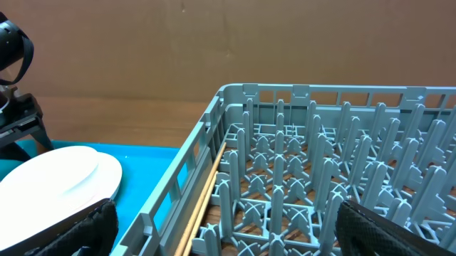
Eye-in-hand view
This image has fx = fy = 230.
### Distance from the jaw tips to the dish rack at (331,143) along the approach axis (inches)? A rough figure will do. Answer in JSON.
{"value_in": 12}

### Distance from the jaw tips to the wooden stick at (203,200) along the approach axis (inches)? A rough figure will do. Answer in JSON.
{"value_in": 6}

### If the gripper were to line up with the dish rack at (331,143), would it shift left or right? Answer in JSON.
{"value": "right"}

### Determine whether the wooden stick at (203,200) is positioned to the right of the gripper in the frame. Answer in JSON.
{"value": false}

